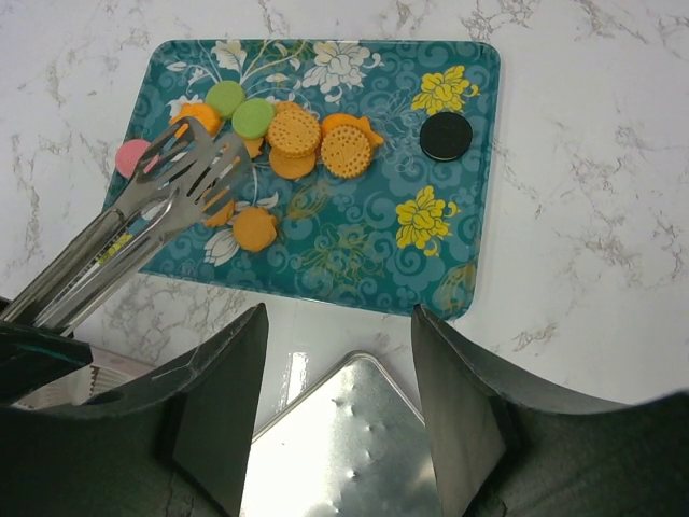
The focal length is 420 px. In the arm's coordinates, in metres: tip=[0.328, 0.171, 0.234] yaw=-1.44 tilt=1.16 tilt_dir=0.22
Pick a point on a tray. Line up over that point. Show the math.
Tray: pixel (357, 245)
Where the gripper would land: (395, 354)
Gap right in the picture: about -0.029 m
Gap up in the picture: about 0.097 m
Picture right, in the arm's axes = (cos(yaw), sin(yaw)) = (cos(-1.44), sin(-1.44)) = (0.130, -0.991)
Picture up, in the arm's axes = (-sin(yaw), cos(yaw)) = (0.991, 0.130)
Move = gap right * picture right + gap up * picture up = -0.029 * (0.130, -0.991) + 0.097 * (0.991, 0.130) = (0.092, 0.041) m
New position = tip + move = (0.328, 0.171) + (0.092, 0.041) = (0.420, 0.212) m
Distance to move = sqrt(0.092^2 + 0.041^2) = 0.101 m
Lined up before moving (within 0.02 m)? 0.101 >= 0.02, so no
